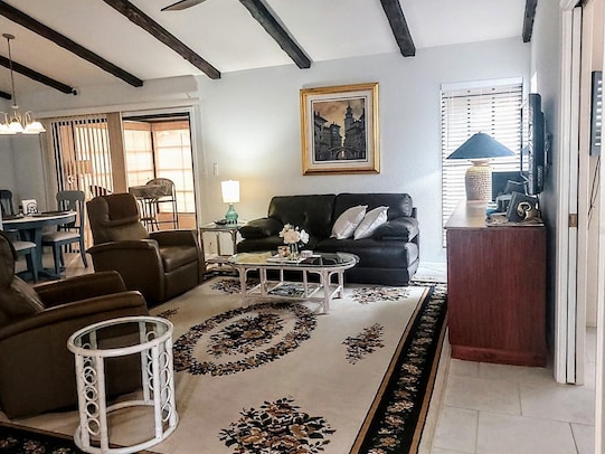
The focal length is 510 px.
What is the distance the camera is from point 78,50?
5971mm

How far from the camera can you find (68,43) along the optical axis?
584cm

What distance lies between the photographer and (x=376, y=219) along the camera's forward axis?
539 cm

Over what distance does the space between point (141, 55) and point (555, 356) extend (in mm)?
5536

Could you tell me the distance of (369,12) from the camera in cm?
497

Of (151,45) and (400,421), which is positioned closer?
(400,421)

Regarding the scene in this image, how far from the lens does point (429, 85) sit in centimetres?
575

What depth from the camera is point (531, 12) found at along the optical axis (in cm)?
466

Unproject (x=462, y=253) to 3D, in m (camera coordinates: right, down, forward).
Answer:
(0.97, 0.16, 3.12)

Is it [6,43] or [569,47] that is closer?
[569,47]

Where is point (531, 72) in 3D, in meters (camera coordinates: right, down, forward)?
(2.27, -1.54, 5.13)

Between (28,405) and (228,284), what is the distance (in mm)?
2903

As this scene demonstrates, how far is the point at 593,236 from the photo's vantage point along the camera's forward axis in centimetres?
373

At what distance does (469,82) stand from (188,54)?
3.21 meters

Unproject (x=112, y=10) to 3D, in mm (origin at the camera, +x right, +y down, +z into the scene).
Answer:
(-1967, -2238, 5165)

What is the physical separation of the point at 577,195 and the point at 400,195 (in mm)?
3043

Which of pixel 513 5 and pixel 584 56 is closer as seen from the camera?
pixel 584 56

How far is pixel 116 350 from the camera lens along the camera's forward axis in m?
2.22

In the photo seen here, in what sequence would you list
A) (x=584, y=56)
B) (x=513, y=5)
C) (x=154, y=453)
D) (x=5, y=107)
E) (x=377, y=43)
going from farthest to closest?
(x=5, y=107) > (x=377, y=43) > (x=513, y=5) > (x=584, y=56) > (x=154, y=453)

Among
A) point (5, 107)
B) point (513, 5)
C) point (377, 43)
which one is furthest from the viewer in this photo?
point (5, 107)

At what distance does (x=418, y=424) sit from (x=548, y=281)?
1.35 meters

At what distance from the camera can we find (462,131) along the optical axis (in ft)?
18.8

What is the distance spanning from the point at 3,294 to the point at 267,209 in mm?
4349
